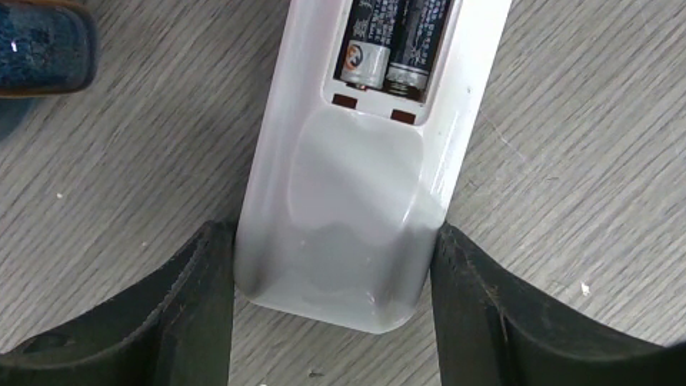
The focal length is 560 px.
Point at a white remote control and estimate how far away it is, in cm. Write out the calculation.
Pixel: (355, 195)
Edges: (283, 32), (486, 83)
Apparent span = sqrt((486 - 283)^2 + (83 - 32)^2) = 209 px
Physical span: about 4.8 cm
Distance from the camera = focal length * physical span / apparent span = 560 * 4.8 / 209 = 12.9 cm
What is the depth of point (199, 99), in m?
0.145
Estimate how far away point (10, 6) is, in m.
0.077
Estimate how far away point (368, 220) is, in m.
0.134
